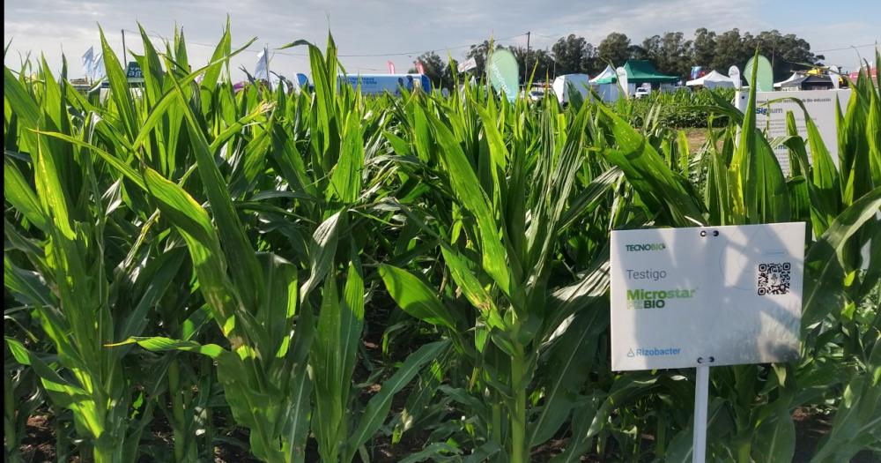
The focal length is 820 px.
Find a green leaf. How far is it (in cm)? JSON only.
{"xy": [172, 345], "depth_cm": 254.5}
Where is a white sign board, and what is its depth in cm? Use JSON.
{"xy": [706, 296], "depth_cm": 261.2}
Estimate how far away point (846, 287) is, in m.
2.663
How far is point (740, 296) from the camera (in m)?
2.611
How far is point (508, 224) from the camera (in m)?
2.620
